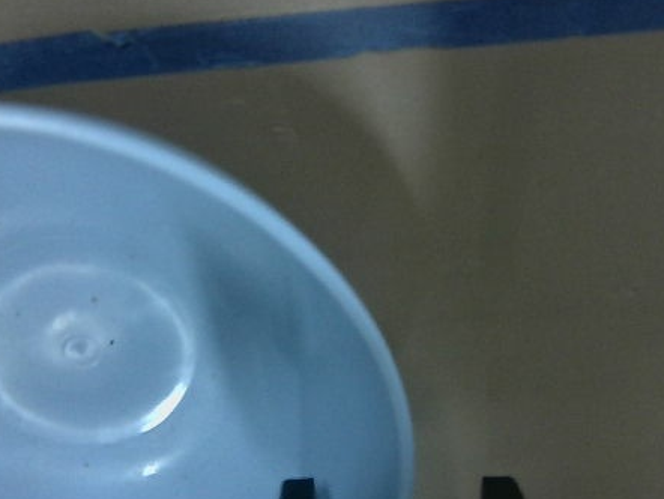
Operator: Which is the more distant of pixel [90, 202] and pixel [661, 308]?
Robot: pixel [661, 308]
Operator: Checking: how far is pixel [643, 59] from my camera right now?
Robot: roughly 0.149 meters
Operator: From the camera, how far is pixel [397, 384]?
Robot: roughly 0.134 meters
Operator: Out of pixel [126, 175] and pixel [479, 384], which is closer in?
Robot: pixel [126, 175]
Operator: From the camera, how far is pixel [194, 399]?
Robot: roughly 0.167 meters
